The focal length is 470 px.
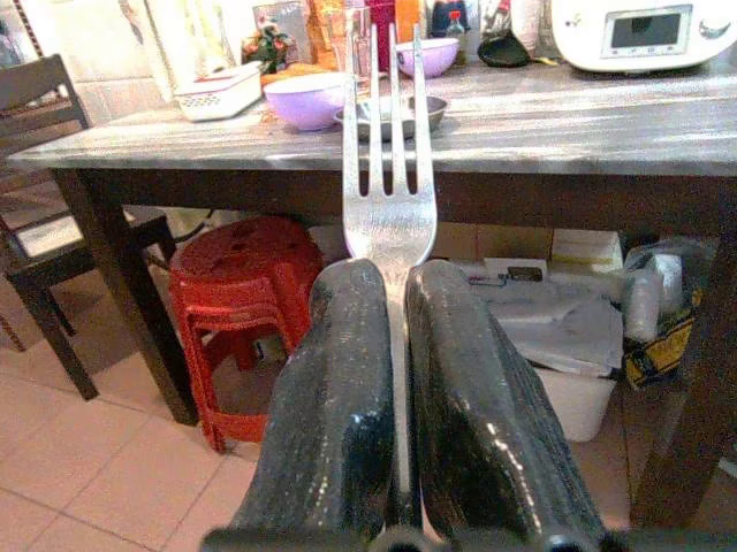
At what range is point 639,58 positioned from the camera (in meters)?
0.719

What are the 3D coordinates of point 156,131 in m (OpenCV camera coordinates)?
(-0.382, -0.241, 0.830)

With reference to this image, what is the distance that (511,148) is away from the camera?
1.617 feet

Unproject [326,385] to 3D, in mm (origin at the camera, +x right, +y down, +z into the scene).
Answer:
(-6, 15, 61)

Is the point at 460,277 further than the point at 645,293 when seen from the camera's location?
No

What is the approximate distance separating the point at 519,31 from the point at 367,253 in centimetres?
101.6

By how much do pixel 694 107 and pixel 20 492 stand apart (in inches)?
58.16

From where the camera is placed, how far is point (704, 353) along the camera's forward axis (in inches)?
21.75

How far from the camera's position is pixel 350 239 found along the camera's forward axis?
116 mm

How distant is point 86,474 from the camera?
110.1 cm

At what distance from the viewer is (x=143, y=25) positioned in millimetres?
1324

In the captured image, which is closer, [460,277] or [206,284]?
[460,277]

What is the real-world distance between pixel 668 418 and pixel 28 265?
1317mm

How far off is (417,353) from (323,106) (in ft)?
2.076

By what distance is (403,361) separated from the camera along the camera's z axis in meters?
0.081

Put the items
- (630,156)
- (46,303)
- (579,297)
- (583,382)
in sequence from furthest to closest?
(46,303)
(579,297)
(583,382)
(630,156)

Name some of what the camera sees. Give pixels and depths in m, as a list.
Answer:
- fork [392,223]: 0.118 m

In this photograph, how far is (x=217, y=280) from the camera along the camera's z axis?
0.889 m
